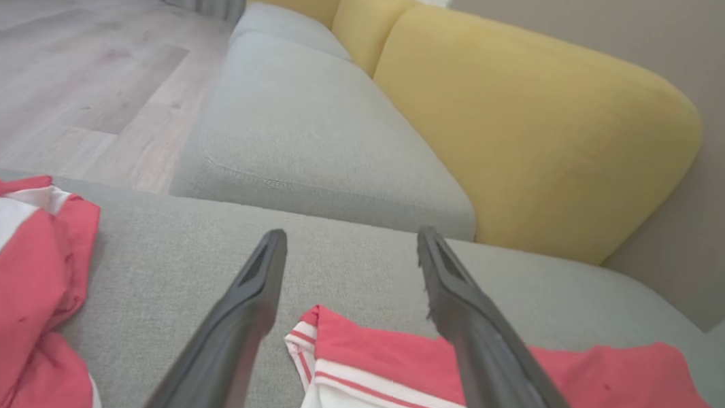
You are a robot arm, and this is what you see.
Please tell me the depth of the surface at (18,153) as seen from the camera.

Depth: 79.3 cm.

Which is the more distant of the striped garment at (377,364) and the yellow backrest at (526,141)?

I think the yellow backrest.

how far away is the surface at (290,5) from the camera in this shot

240.0 cm from the camera.

